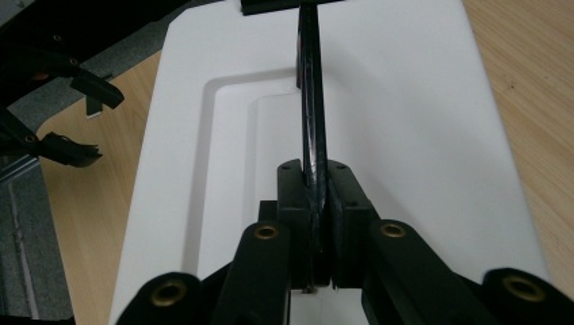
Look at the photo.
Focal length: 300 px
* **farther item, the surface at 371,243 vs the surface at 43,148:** the surface at 43,148
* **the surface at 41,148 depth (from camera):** 21.9 centimetres
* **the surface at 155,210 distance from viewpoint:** 13.3 centimetres
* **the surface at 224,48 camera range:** 17.8 centimetres
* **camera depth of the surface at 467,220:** 9.4 centimetres
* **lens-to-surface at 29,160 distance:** 119.2 centimetres
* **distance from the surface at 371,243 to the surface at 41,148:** 25.5 centimetres
